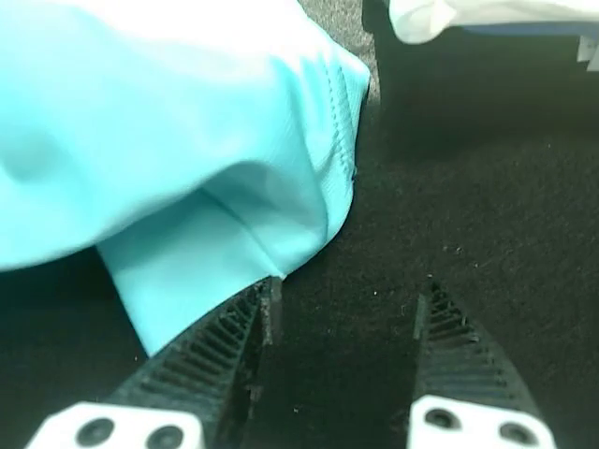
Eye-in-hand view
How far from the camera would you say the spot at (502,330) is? approximately 7.5 in
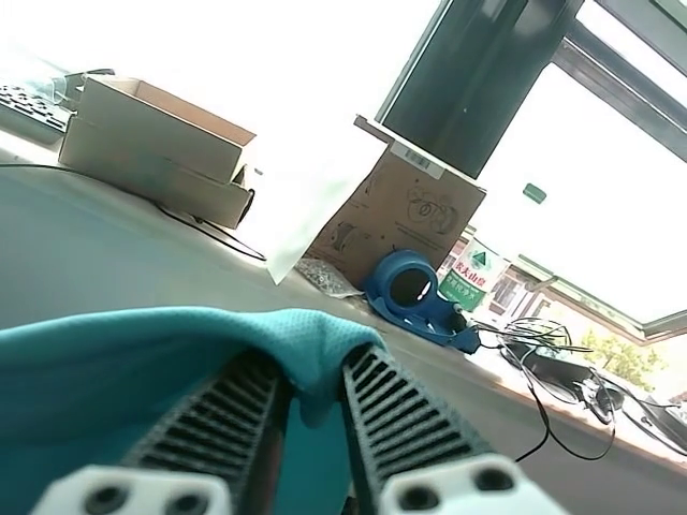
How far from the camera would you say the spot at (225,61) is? approximately 33.2 in
